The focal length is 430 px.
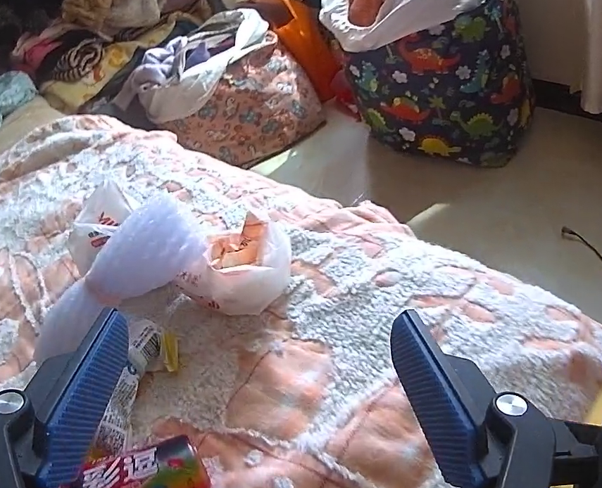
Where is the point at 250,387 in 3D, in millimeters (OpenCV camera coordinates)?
(-27, 81, 231)

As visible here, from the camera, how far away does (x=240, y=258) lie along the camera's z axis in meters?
0.248

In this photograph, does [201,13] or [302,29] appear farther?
[201,13]

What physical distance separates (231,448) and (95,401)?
13.6cm

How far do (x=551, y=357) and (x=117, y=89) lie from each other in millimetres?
1586

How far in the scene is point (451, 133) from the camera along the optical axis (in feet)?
3.416

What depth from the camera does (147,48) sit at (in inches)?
56.78

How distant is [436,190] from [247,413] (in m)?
0.981

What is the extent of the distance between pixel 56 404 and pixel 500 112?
3.693 ft

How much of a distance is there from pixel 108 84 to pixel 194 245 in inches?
57.96

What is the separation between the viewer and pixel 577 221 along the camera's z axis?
0.881 meters

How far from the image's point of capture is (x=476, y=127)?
1.005 m

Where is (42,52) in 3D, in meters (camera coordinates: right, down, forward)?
(-0.963, -0.710, 1.294)

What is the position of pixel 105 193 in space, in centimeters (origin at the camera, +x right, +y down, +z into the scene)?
(-14.7, -3.7, 30.1)

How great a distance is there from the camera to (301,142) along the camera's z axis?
1.448 metres

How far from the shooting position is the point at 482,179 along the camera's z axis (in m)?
1.072

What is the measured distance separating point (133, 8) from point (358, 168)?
3.433 feet

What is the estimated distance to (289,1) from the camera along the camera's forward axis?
54.18 inches

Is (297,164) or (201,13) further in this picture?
(201,13)

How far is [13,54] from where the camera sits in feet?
4.047

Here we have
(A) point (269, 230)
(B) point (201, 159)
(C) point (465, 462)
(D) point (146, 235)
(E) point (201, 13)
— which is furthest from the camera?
(E) point (201, 13)

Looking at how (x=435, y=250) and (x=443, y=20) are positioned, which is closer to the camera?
(x=435, y=250)

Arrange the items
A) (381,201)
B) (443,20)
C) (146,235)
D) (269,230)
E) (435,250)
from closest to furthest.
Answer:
(146,235) < (269,230) < (435,250) < (443,20) < (381,201)
